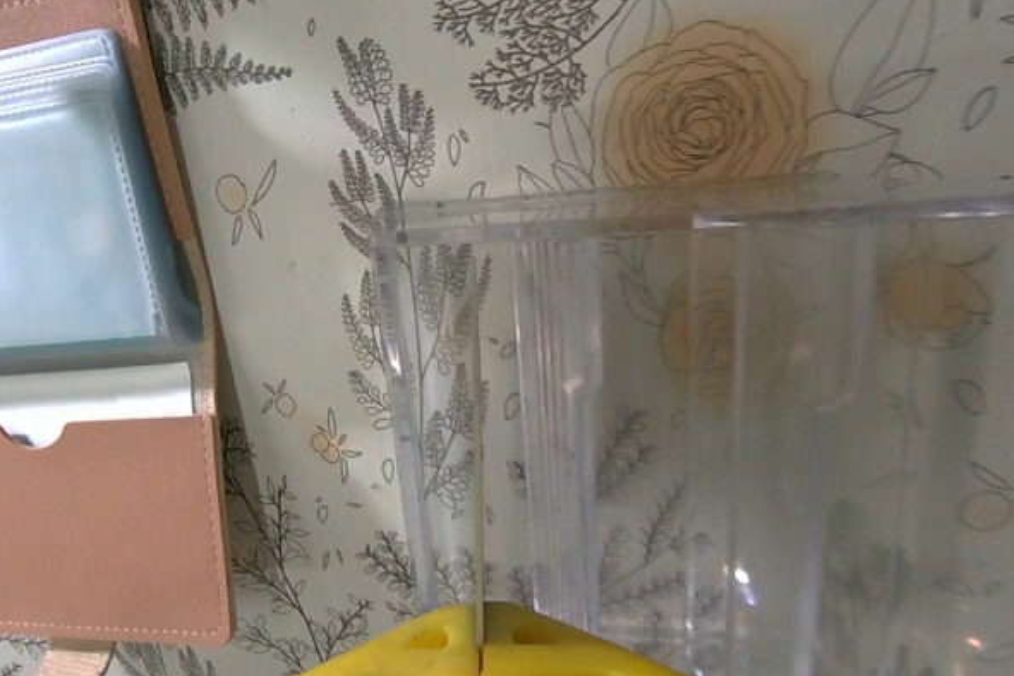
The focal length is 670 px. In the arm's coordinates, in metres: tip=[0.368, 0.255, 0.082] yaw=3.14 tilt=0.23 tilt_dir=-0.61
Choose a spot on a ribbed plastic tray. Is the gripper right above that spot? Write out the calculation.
Ribbed plastic tray: at (688, 433)
Spot straight below the gripper: (527, 445)
Error right in the picture: about 0.036 m
Error up in the picture: about 0.005 m
Picture right, in the arm's axes = (cos(yaw), sin(yaw)) = (cos(3.14), sin(3.14)) = (-1.000, 0.002)
Picture up, in the arm's axes = (-sin(yaw), cos(yaw)) = (-0.002, -1.000)
Move = error right * picture right + error up * picture up = 0.036 * (-1.000, 0.002) + 0.005 * (-0.002, -1.000) = (-0.036, -0.005) m
Goal = tip + move = (0.368, 0.255) + (-0.036, -0.005) = (0.332, 0.250) m
Length of the move = sqrt((-0.036)^2 + (-0.005)^2) = 0.036 m
Lined up (within 0.02 m)? 0.036 >= 0.02, so no
